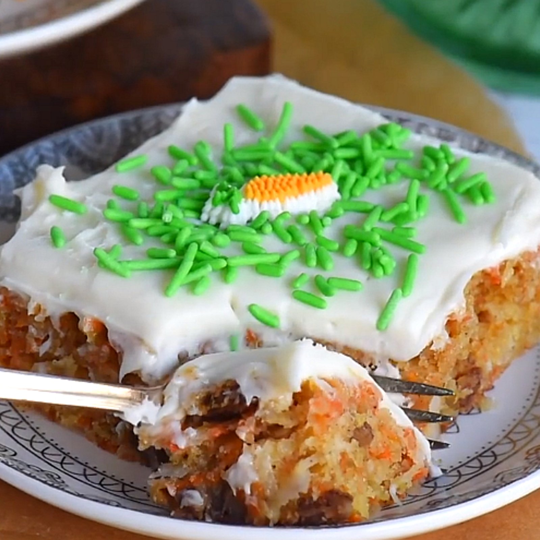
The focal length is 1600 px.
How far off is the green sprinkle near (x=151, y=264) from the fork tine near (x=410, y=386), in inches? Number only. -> 1.8
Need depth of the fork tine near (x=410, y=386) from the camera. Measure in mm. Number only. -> 255
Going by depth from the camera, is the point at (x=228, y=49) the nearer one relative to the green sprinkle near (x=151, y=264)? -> no
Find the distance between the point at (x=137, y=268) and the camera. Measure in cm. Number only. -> 25.8
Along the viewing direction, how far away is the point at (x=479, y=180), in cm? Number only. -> 28.3
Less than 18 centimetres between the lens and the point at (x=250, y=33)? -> no
